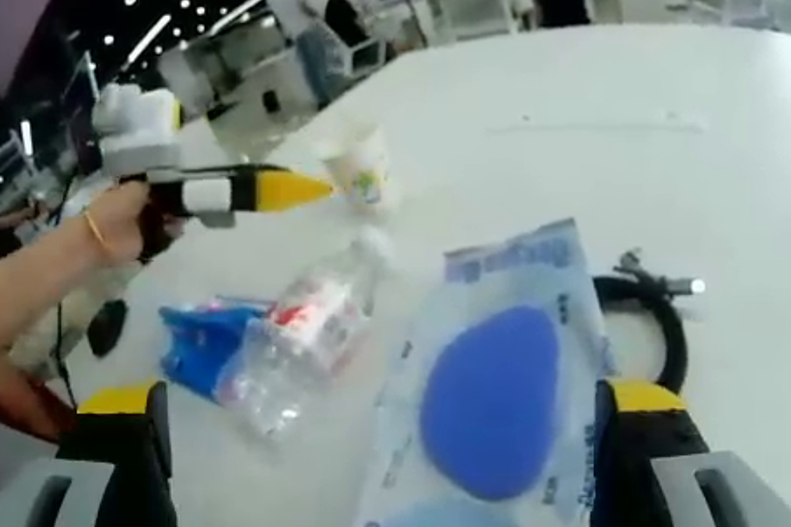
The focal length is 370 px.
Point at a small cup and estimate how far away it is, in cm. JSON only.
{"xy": [357, 161], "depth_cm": 35.8}
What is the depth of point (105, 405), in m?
0.071
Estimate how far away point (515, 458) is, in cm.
13.9
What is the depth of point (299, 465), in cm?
19.4
